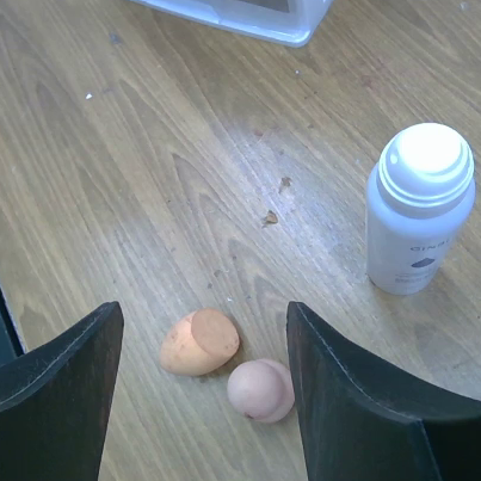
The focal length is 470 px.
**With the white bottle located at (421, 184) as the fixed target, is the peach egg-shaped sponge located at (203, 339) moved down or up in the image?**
up

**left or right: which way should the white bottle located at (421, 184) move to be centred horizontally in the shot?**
left

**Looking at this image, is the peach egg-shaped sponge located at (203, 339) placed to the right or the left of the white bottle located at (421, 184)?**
left

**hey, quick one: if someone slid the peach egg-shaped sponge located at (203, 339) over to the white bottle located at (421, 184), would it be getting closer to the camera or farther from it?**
closer

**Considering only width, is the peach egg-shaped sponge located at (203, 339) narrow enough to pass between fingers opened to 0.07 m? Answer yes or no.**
Yes.

